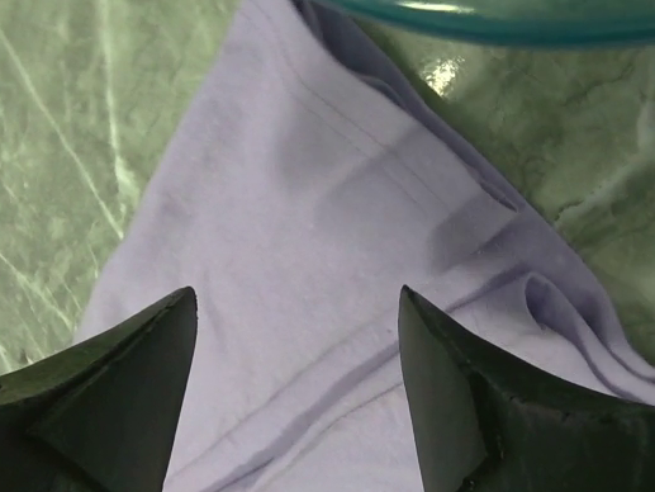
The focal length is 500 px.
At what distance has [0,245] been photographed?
1.042 ft

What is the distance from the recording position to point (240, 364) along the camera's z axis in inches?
9.43

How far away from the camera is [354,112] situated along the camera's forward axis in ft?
0.49

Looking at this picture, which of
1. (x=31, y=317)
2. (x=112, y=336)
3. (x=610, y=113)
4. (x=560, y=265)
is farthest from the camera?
(x=31, y=317)

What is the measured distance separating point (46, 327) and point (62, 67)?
0.20 metres

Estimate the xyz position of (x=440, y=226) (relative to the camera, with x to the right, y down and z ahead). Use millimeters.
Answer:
(34, -6, 154)

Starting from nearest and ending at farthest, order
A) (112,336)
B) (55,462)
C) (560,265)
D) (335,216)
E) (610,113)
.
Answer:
1. (55,462)
2. (112,336)
3. (610,113)
4. (560,265)
5. (335,216)

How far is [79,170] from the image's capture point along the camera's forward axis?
9.53 inches

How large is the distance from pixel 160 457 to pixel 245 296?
10.5 centimetres

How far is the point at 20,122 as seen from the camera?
249mm

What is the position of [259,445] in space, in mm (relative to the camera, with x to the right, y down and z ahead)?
(-37, 107, 265)

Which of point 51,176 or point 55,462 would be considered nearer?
point 55,462

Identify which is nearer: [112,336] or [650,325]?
[112,336]

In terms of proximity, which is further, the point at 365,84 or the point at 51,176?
the point at 51,176

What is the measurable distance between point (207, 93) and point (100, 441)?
0.12m

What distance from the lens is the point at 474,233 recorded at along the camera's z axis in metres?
0.15

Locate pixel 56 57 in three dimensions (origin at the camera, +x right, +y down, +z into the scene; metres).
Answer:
(-0.121, -0.084, 0.216)

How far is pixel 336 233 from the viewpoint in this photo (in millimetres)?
175

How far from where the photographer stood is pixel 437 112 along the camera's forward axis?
0.480 ft

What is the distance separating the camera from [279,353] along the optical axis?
0.728 ft

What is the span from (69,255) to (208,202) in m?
0.13

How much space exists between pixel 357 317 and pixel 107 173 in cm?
13.8

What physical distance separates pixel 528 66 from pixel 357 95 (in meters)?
0.05
